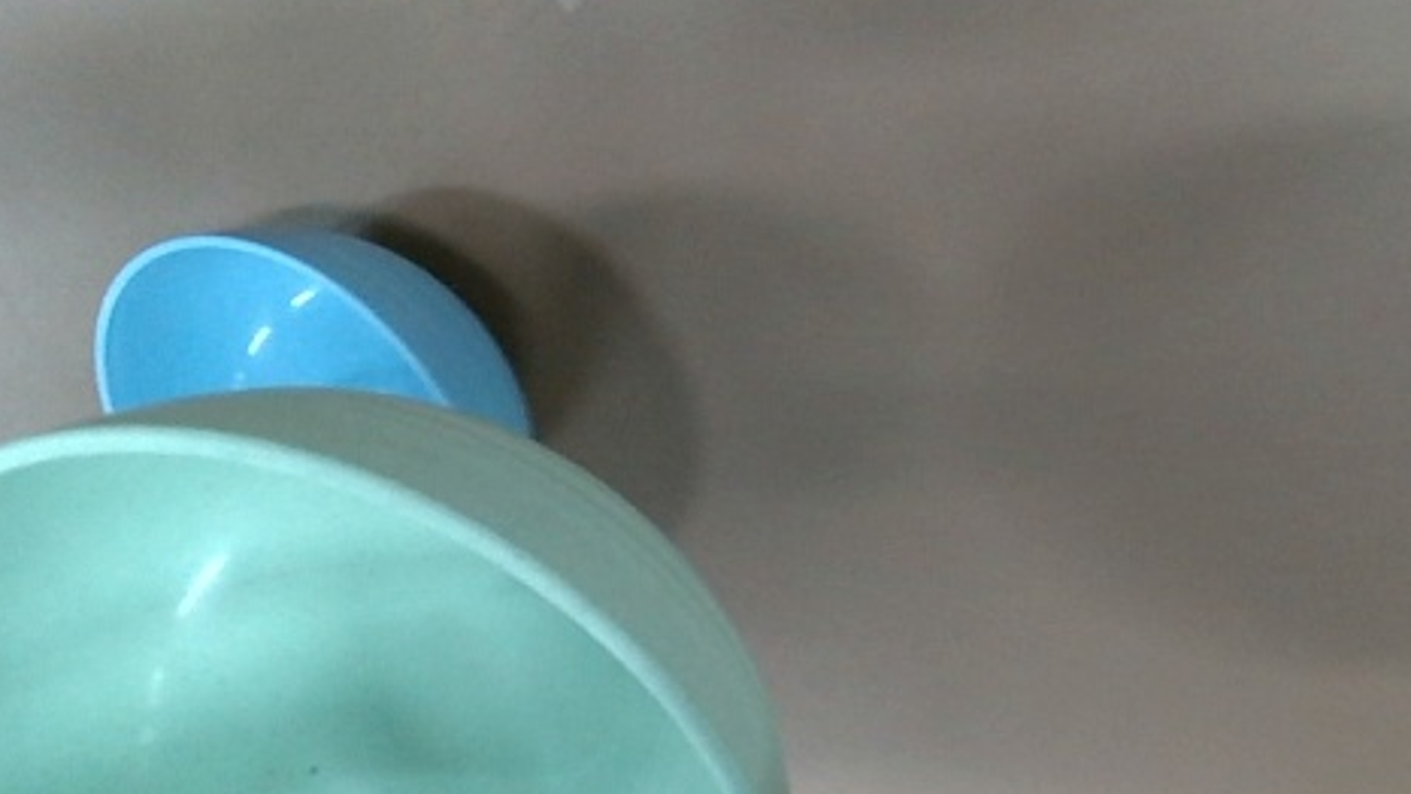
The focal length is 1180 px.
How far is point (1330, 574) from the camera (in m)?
0.293
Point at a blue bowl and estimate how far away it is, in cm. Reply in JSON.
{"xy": [252, 307], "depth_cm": 35.8}
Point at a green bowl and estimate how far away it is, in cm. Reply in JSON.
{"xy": [304, 701], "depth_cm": 19.0}
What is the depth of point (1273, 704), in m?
0.316
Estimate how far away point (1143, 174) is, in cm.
26.2
